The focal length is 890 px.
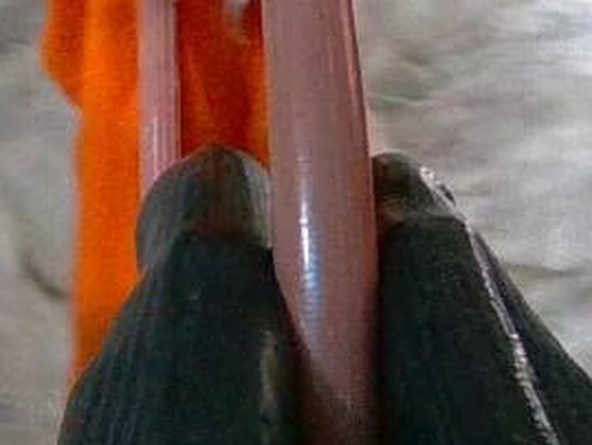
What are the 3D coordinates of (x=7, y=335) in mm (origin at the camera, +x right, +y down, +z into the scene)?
(-314, 122, 958)

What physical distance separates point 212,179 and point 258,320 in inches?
0.76

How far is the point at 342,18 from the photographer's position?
7.5cm

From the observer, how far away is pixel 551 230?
1.171 m

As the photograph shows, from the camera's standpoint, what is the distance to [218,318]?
63 mm

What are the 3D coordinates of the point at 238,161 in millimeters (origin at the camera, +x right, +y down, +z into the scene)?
(-5, -6, 83)

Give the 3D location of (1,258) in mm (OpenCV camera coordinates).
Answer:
(-338, 41, 1003)

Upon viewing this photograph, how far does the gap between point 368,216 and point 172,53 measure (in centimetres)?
7.1

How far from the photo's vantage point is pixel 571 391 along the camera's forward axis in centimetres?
6.4

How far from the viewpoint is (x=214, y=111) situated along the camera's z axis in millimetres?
129

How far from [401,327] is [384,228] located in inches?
0.44

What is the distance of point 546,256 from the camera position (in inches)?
45.15

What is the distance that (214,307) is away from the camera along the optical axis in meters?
0.064

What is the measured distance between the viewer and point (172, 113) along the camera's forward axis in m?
0.131

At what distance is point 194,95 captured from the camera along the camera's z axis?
130 millimetres
